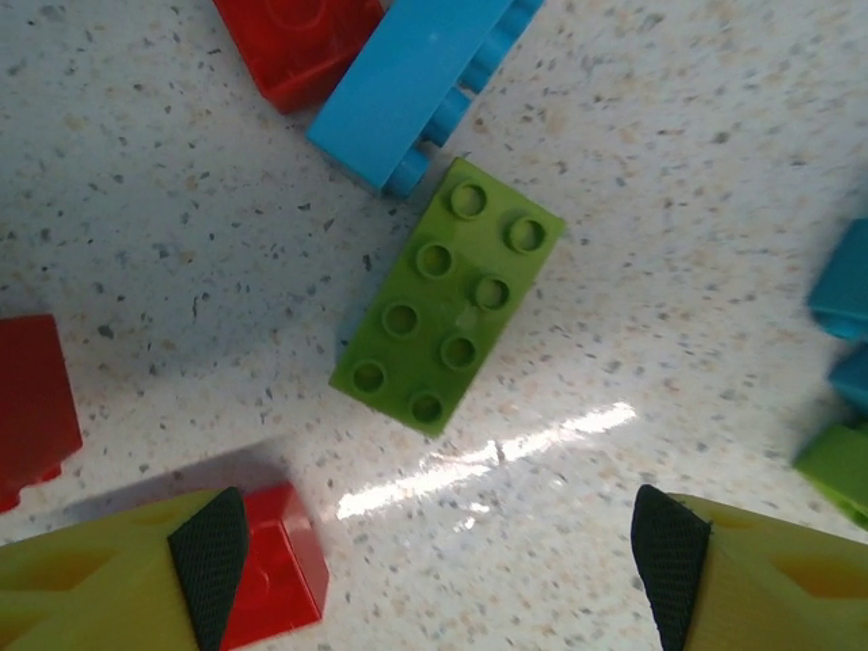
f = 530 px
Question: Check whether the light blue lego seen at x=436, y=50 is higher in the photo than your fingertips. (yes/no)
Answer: Yes.

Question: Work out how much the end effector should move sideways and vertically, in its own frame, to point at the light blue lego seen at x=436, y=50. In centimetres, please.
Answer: 0.2 centimetres to the left, 7.4 centimetres up.

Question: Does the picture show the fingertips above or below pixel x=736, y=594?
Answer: Above.

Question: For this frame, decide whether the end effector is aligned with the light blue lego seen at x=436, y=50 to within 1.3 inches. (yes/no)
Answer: No.

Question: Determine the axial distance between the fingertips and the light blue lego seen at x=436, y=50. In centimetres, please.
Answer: 5.3 centimetres.

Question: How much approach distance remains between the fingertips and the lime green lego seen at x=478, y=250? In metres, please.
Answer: 0.053 metres.

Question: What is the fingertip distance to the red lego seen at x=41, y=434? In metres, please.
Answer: 0.106 metres.

